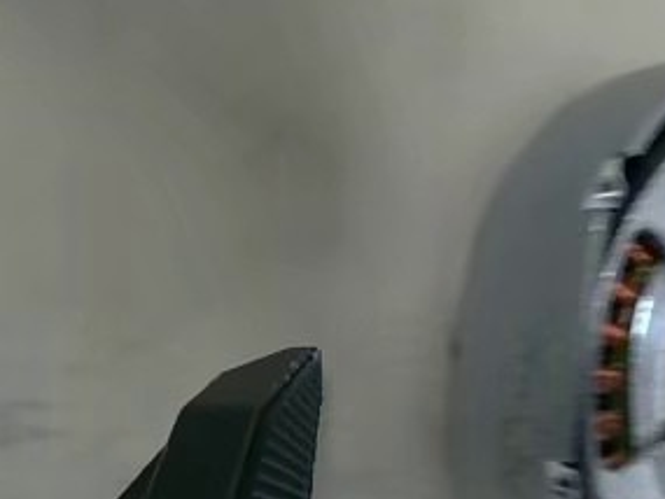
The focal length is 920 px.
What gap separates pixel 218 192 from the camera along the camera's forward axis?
0.11 metres

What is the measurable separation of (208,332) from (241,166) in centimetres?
2.0

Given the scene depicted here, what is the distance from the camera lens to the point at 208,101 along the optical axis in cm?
11.2

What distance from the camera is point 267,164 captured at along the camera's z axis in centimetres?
11.5

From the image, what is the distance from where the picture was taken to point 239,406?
8.4 cm

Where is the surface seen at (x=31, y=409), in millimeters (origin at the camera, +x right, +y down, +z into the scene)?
(-32, 17, 103)

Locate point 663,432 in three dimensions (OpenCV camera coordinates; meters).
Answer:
(0.045, 0.025, 0.121)

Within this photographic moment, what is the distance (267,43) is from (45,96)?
0.03 meters

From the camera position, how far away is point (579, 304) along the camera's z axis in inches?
4.44

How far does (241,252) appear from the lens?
0.370 feet

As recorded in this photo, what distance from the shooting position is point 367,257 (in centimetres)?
12.0

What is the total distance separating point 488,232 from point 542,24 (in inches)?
1.27

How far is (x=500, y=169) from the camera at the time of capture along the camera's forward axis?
12.8cm

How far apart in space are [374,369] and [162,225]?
0.03 m

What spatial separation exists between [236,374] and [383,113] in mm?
43

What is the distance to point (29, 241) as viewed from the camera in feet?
0.34

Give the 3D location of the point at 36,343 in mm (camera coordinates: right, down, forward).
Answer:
(-32, 10, 103)
